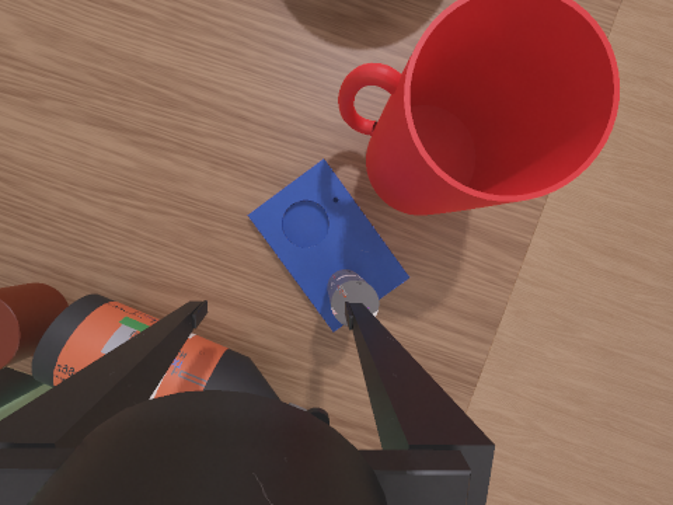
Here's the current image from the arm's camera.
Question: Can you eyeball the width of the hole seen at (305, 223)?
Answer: around 3.7 centimetres

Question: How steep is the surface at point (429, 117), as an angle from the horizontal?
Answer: around 0°

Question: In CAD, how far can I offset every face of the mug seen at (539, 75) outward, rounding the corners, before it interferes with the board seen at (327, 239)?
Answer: around 1.9 centimetres

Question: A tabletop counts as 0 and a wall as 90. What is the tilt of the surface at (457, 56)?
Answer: around 89°

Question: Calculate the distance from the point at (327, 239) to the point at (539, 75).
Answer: around 15.9 centimetres

